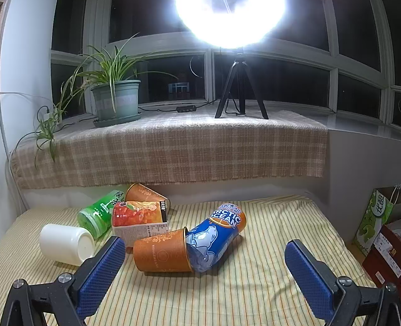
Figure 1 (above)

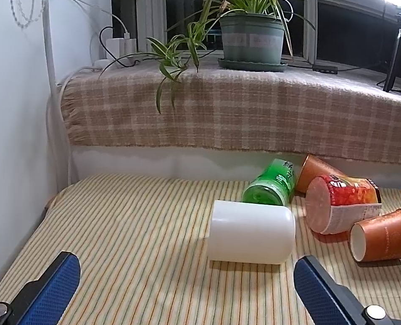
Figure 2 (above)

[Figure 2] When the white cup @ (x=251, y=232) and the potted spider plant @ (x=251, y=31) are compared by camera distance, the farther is the potted spider plant.
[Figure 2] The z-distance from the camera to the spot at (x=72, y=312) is 219 mm.
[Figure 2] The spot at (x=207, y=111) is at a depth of 435 mm.
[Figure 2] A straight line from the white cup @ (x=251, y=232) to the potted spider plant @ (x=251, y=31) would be 382 mm long.
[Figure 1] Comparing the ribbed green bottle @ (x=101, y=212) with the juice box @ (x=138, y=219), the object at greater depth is the ribbed green bottle.
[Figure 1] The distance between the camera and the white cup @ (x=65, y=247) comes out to 236 mm.
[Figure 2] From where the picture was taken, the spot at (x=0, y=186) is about 315 mm away.
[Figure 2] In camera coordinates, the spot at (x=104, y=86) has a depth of 431 mm.
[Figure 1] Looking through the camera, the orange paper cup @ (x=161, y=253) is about 240 mm away.
